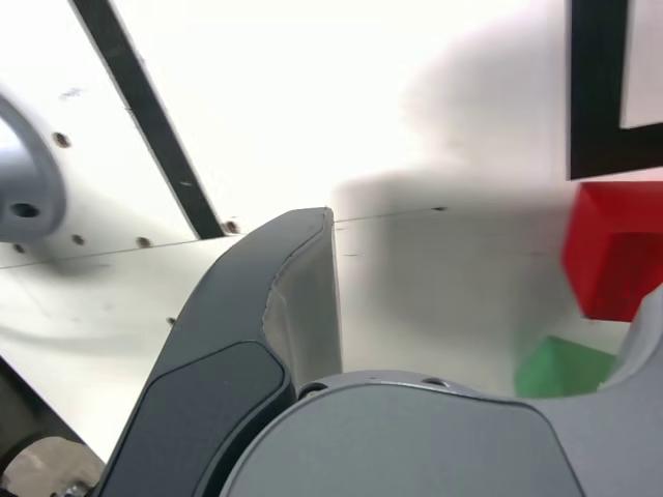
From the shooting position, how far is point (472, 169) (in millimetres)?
173

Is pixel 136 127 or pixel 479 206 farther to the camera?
pixel 136 127

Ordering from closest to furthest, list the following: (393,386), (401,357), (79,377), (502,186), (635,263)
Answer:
(393,386), (635,263), (502,186), (401,357), (79,377)

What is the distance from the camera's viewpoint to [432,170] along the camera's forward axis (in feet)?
0.584

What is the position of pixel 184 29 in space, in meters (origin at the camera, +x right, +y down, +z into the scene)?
(-0.061, -0.094, 0.171)

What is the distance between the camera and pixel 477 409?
2.29 inches

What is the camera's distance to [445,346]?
23.4 centimetres

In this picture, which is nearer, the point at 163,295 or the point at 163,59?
the point at 163,59

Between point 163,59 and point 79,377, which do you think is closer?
point 163,59

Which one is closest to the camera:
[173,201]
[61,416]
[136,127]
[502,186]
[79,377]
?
[502,186]

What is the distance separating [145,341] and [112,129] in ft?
0.547

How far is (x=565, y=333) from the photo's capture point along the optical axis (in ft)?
0.684

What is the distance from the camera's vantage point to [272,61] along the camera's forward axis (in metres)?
0.169

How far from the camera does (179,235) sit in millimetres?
237

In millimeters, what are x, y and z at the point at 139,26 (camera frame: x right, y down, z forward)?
(-82, -97, 174)

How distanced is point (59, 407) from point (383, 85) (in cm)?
45.2

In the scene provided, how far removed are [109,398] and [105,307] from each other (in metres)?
0.130

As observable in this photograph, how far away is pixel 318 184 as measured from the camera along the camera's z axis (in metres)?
0.196

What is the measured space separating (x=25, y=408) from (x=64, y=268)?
4.039ft

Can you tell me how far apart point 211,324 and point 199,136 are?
140 millimetres

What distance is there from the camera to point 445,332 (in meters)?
0.228

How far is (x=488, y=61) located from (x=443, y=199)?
0.194 ft

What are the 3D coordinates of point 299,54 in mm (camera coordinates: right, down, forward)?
(-12, -80, 165)
